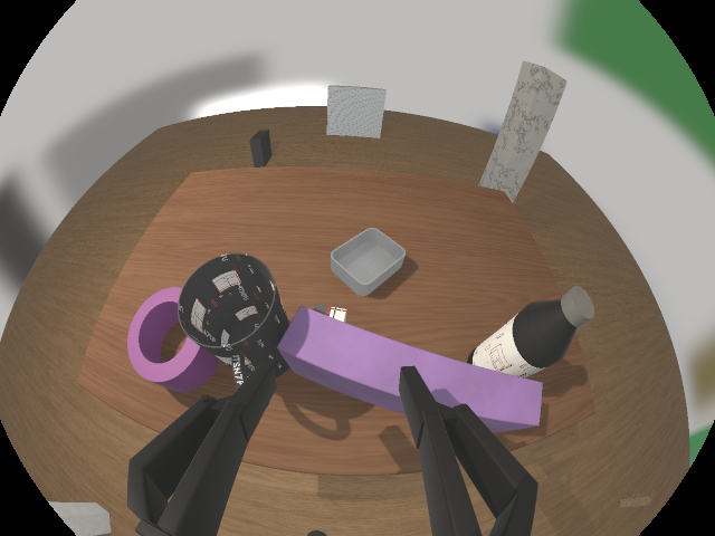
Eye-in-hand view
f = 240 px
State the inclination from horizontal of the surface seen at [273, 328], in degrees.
90

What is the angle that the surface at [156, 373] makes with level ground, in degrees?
0

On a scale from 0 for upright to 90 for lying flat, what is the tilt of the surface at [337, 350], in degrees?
90

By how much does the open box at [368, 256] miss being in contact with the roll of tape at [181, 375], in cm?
17

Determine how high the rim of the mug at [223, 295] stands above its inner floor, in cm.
11

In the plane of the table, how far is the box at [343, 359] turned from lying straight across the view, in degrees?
21

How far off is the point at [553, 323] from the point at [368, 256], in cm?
25

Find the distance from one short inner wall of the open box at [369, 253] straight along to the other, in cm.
8

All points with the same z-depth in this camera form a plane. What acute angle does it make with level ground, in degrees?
38

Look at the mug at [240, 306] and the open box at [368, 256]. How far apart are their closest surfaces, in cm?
9

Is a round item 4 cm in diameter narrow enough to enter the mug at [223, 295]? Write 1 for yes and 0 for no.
1

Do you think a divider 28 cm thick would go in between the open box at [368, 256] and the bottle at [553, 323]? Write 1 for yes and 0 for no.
0

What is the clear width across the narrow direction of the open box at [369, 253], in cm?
6

